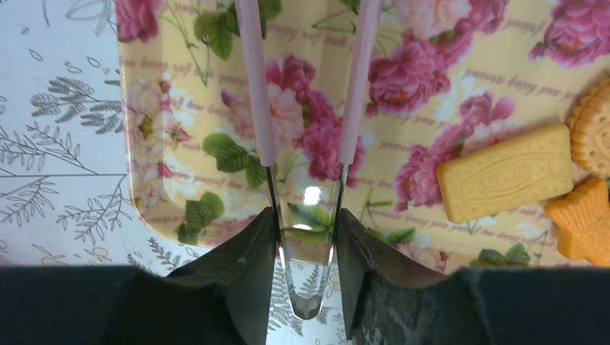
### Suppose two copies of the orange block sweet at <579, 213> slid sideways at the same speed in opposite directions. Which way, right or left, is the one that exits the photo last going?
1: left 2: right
1: left

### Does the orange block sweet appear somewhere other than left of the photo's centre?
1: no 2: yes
2: yes

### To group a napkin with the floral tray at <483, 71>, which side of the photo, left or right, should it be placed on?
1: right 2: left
1: right

